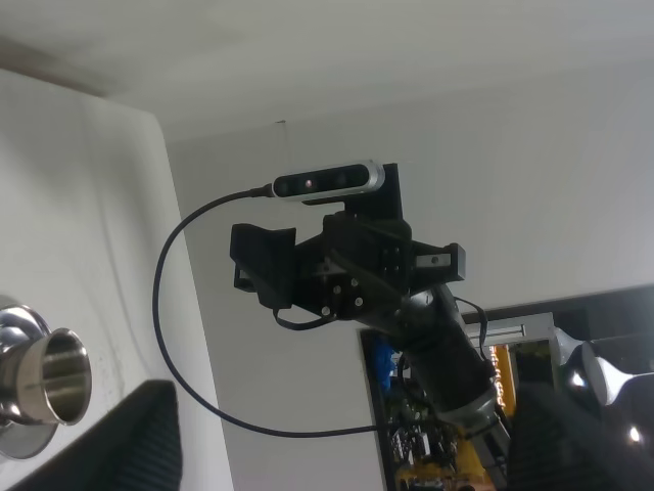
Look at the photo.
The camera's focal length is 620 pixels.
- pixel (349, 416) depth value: 84.9 cm
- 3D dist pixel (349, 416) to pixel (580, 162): 45.6 cm
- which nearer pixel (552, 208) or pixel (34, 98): Pixel (34, 98)
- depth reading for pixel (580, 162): 81.3 cm
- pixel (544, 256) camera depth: 82.7 cm
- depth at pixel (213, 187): 84.1 cm
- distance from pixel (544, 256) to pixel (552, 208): 6.4 cm
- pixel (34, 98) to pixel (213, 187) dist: 38.9 cm
